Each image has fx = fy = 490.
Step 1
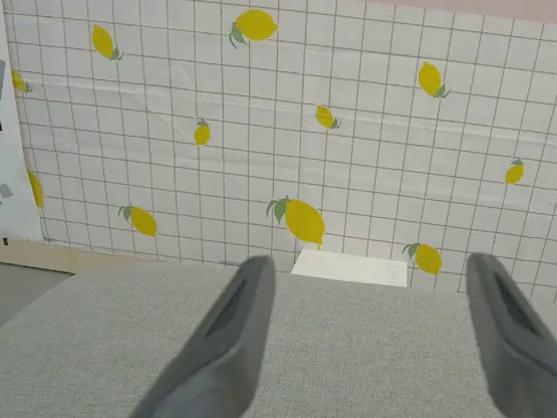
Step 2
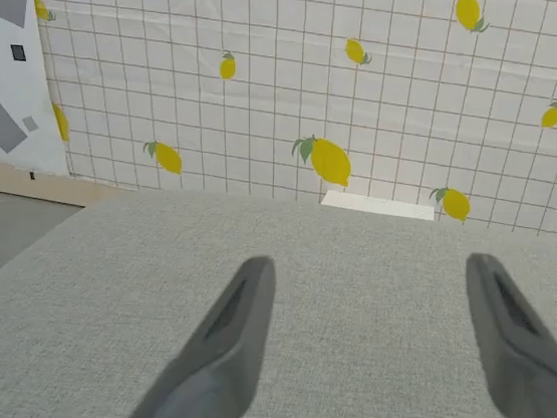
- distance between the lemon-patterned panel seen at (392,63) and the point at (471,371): 0.69 metres
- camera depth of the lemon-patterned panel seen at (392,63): 0.85 metres
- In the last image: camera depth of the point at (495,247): 0.39 metres
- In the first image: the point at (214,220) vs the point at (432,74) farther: the point at (214,220)
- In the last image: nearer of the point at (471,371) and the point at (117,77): the point at (471,371)
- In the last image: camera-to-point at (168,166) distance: 1.07 metres
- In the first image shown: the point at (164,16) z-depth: 0.91 metres
